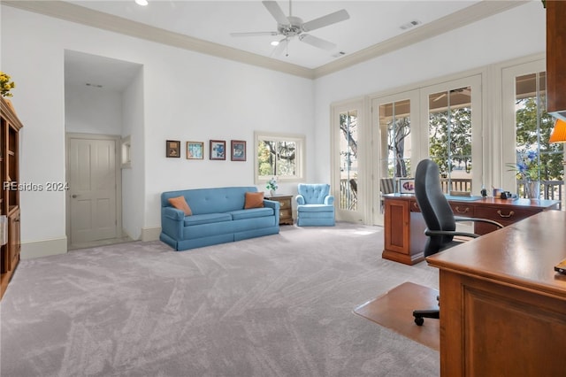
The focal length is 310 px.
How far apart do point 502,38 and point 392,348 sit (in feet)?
15.4

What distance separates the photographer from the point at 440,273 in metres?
1.12

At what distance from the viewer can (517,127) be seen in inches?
172

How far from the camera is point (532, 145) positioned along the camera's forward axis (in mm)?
4230

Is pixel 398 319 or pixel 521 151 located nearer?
pixel 398 319

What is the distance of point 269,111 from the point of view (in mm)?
6684

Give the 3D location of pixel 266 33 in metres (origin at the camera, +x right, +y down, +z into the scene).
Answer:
(-0.22, -2.06, 4.12)

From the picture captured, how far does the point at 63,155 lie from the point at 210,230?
2.30m

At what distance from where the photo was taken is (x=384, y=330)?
2.15 meters

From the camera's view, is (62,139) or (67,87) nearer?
(62,139)

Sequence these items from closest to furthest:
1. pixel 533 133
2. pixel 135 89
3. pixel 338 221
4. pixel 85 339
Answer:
pixel 85 339, pixel 533 133, pixel 135 89, pixel 338 221

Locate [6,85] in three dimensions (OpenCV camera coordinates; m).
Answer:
(-2.88, -1.07, 3.24)

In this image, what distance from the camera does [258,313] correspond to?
8.00ft

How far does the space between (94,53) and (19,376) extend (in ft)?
14.6

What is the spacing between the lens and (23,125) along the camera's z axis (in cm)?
407

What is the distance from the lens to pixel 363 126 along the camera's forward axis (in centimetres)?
636

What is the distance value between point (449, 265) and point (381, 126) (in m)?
5.42

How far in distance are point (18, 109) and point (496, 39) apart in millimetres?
6649

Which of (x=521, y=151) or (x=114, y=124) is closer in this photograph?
(x=521, y=151)

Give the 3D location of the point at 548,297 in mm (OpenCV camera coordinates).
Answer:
(776, 319, 909)

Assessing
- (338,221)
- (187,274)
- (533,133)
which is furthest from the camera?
(338,221)

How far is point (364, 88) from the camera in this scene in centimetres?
633

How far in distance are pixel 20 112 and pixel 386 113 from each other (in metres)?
5.79
